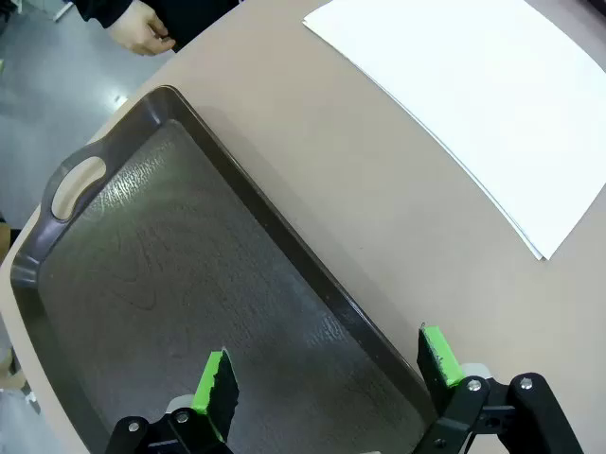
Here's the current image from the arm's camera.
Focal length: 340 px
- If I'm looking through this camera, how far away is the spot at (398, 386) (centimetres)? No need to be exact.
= 21
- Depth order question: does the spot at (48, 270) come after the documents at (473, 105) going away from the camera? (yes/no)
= yes
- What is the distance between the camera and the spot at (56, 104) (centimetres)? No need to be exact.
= 156
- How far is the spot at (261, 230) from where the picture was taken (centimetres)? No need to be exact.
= 25
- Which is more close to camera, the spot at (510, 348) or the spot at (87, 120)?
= spot at (510, 348)
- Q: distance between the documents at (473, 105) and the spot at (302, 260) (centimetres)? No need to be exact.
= 18
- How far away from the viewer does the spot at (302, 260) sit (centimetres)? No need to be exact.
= 23
